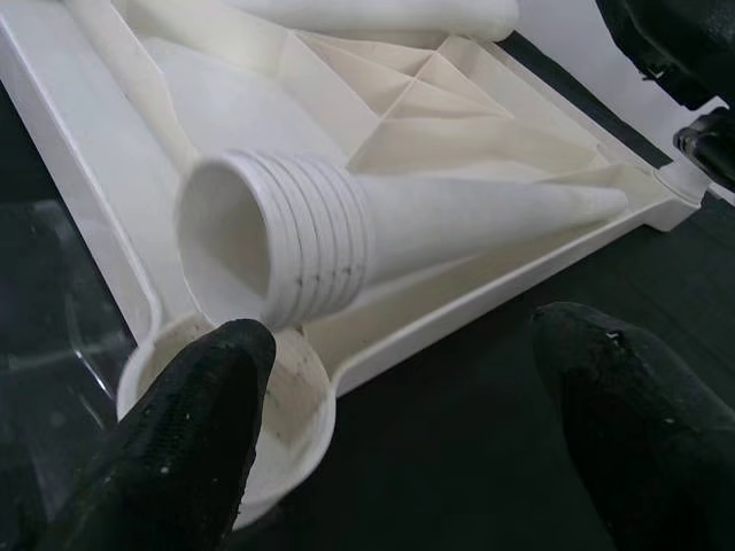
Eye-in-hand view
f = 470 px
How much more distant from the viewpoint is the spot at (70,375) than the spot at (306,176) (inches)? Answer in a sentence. How much farther the spot at (70,375) is than the spot at (306,176) from the camera: 1.6 inches.
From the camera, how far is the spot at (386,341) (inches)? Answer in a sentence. In this image, the depth of the spot at (386,341) is roughly 6.6 inches.
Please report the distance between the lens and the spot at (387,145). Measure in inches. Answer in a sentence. From where the picture was taken, the spot at (387,145) is about 11.2 inches away.
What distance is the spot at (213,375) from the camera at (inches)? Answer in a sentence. The estimated depth of the spot at (213,375) from the camera is 2.9 inches.
